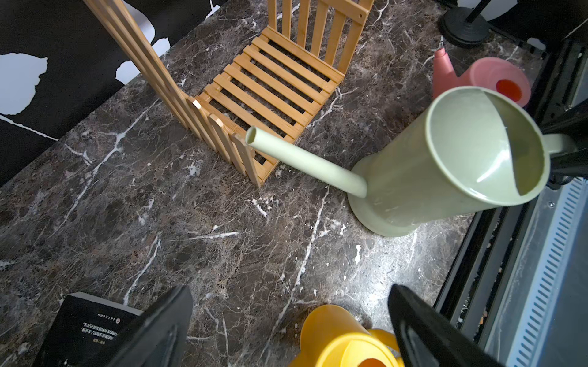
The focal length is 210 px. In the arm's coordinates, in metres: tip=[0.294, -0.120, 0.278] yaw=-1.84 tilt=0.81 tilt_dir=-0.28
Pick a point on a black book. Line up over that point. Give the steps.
Black book: at (90, 320)
Going straight down, the gripper lands at: (288, 266)
Gap right in the image ≈ -0.290 m
Gap up in the image ≈ -0.066 m
Image right, in the arm's axes = (cos(yaw), sin(yaw)) = (cos(-1.84), sin(-1.84)) = (-0.266, -0.964)
Image up, in the arm's axes = (-sin(yaw), cos(yaw)) = (0.964, -0.266)
Move = gap right · image right + gap up · image up = -0.290 · (-0.266, -0.964) + (-0.066) · (0.964, -0.266) = (0.014, 0.297) m
Target = tip + move = (0.294, -0.120) + (0.014, 0.297) = (0.308, 0.177) m
Distance to move = √(0.014² + 0.297²) = 0.297 m
Lined up to begin with (within 0.02 m)? 0.297 ≥ 0.02, so no
